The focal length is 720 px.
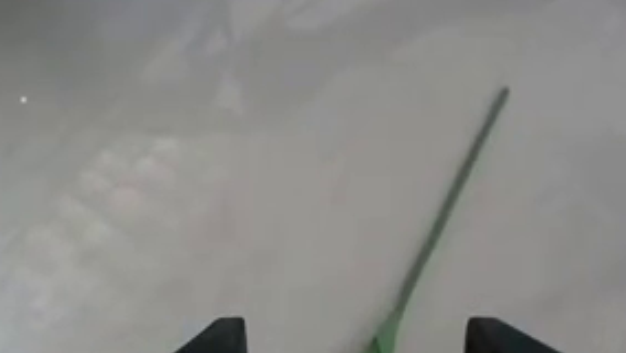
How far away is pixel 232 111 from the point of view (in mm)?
364

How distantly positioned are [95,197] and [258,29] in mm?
140

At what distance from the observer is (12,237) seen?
0.948 feet

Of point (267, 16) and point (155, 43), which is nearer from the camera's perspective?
point (155, 43)

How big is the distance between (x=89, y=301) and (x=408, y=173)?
18.6 cm

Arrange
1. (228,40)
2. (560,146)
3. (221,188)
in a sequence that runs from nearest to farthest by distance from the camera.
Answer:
1. (221,188)
2. (228,40)
3. (560,146)

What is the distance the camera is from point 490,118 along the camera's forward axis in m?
0.44

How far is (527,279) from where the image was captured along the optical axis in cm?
39.4

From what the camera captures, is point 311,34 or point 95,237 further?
point 311,34

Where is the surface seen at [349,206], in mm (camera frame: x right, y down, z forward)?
(18, 16, 367)

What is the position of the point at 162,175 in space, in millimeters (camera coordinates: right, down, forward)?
(-71, 0, 331)

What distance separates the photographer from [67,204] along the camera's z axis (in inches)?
12.03

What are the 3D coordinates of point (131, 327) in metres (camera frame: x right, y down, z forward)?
(-0.076, 0.063, 0.292)

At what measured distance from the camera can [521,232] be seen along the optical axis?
0.41 metres

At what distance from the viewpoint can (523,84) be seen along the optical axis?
46.8cm

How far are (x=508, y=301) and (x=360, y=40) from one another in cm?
17.0

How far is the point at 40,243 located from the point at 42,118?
0.06 metres

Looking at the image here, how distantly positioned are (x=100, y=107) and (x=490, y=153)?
0.23m

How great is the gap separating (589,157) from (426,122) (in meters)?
0.12

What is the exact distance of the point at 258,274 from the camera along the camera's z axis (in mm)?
328

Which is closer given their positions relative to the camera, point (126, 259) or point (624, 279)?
point (126, 259)

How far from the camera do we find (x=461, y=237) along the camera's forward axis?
15.30 inches

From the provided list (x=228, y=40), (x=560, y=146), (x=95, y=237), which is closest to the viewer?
(x=95, y=237)
